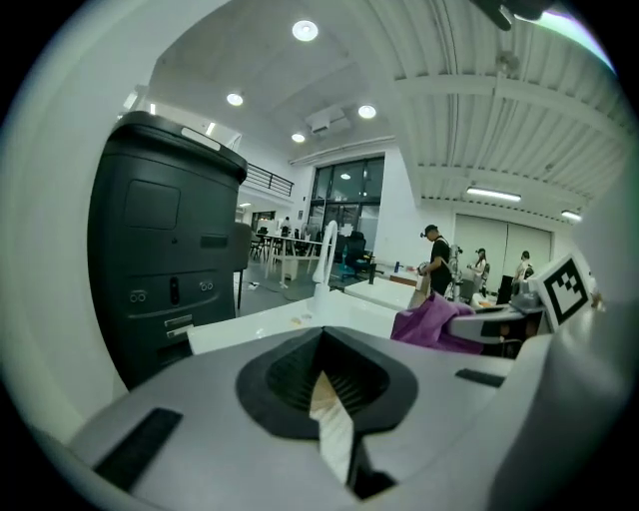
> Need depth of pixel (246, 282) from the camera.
It's 209.1 cm away.
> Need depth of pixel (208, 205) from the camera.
It's 41.8 cm away.
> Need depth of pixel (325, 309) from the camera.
It's 56.9 cm away.
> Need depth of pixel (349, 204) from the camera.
It's 576.5 cm away.
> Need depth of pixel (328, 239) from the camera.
It's 38.6 cm away.
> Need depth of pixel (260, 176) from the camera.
It's 571.1 cm away.
